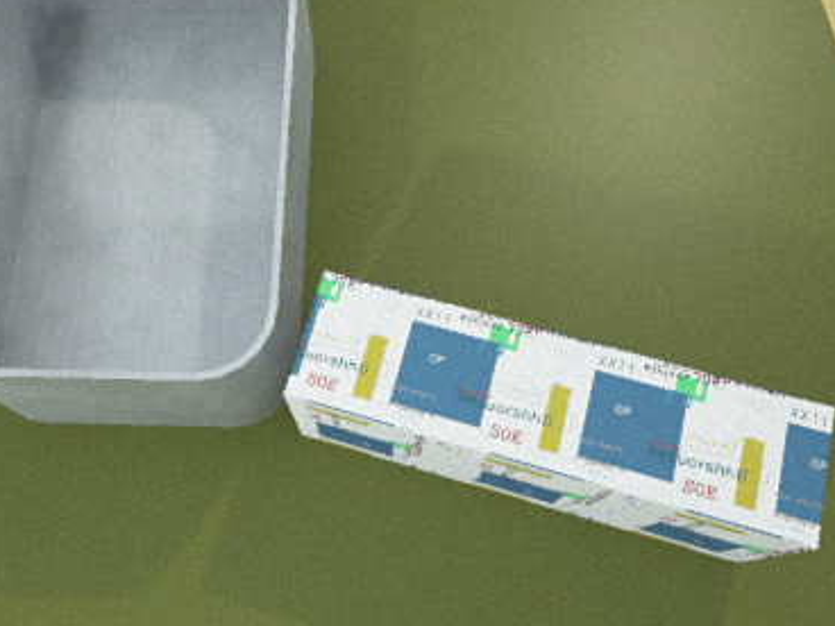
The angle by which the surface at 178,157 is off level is 0 degrees.
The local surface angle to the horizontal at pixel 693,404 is 0 degrees.
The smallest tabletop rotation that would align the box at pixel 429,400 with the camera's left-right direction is 15 degrees.
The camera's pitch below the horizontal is 72 degrees.
